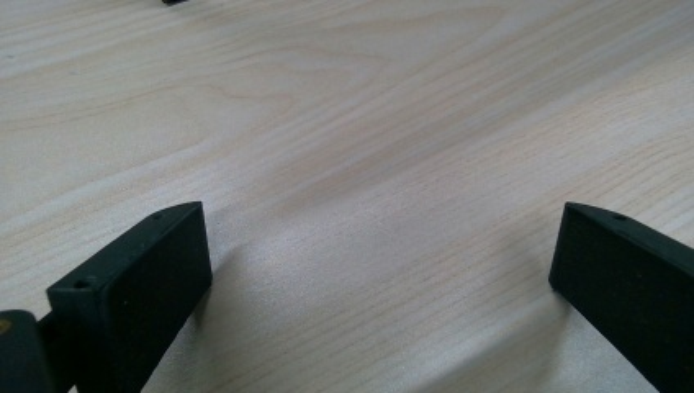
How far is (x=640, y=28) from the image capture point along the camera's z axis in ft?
0.646

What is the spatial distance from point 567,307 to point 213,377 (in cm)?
12.5

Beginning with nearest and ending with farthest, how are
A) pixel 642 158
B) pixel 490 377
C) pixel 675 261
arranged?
pixel 675 261 < pixel 490 377 < pixel 642 158

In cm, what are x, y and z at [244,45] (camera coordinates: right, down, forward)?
(-5.5, -8.2, 19.1)

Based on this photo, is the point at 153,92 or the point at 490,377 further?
the point at 153,92

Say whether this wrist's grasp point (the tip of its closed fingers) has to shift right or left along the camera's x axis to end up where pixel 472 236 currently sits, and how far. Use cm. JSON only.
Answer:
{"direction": "right", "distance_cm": 4.0}

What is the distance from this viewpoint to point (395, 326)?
12.4 centimetres

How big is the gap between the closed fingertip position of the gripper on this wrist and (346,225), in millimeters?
31

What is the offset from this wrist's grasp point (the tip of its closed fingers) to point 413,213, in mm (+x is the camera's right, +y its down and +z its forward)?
(17, -1, 31)

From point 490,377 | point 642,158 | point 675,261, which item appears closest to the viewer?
point 675,261

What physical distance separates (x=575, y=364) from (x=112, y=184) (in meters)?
0.191

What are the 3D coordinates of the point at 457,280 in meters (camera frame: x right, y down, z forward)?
(0.041, 0.031, 0.131)

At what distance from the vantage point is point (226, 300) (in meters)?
0.128

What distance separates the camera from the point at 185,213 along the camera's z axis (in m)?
0.088

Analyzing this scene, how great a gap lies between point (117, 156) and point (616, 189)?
217mm

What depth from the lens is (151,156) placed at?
6.22 inches

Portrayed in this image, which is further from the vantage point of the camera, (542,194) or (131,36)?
(131,36)

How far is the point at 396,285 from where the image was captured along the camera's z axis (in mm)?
131

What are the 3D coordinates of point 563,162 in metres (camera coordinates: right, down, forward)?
(0.094, -0.015, 0.153)

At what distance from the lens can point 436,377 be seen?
0.117m

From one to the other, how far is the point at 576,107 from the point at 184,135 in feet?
0.611

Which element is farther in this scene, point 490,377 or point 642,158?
point 642,158

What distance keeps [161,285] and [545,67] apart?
198 mm

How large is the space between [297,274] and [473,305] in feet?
0.214

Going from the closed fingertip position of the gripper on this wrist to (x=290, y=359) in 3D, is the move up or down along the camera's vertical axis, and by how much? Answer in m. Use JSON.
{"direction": "down", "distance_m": 0.047}

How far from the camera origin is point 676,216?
0.143 meters

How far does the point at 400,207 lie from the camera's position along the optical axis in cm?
14.5
